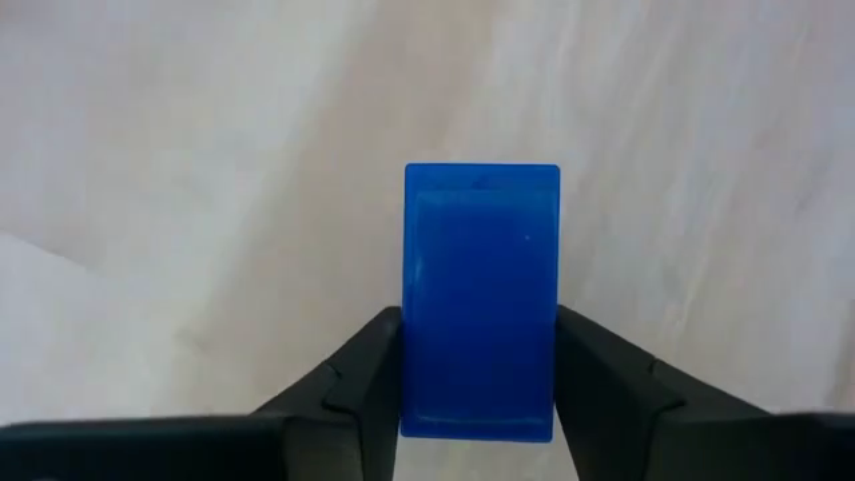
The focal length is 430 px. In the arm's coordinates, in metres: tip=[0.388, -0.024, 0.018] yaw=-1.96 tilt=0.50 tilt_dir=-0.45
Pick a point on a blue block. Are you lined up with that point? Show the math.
Blue block: pixel (480, 302)
Going straight down, the gripper lands at: (470, 320)
Gap right in the picture ≈ 0.000 m
Gap up in the picture ≈ 0.004 m
Picture right, in the arm's axes = (cos(yaw), sin(yaw)) = (cos(-1.96), sin(-1.96)) = (-0.379, -0.925)
Picture up, in the arm's axes = (-sin(yaw), cos(yaw)) = (0.925, -0.379)
Move = gap right × picture right + gap up × picture up = 0.000 × (-0.379, -0.925) + 0.004 × (0.925, -0.379) = (0.004, -0.002) m
Goal = tip + move = (0.388, -0.024) + (0.004, -0.002) = (0.392, -0.026) m
Length of the move = √(0.004² + (-0.002)²) = 0.004 m
Lined up (within 0.02 m)? 0.004 < 0.02, so yes
